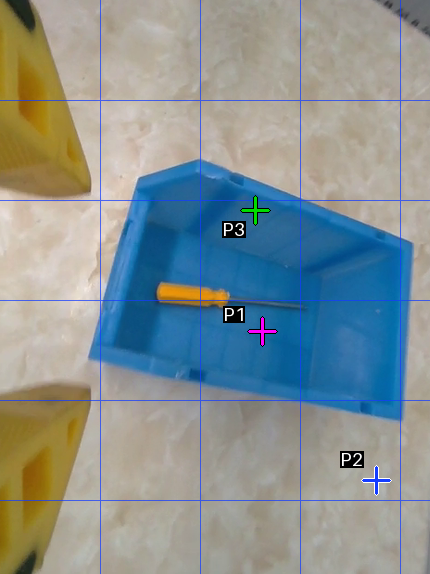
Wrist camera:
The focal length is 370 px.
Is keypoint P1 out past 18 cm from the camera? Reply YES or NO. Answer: YES.
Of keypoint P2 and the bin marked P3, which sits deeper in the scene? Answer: Keypoint P2.
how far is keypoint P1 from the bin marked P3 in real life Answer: 13.5 cm.
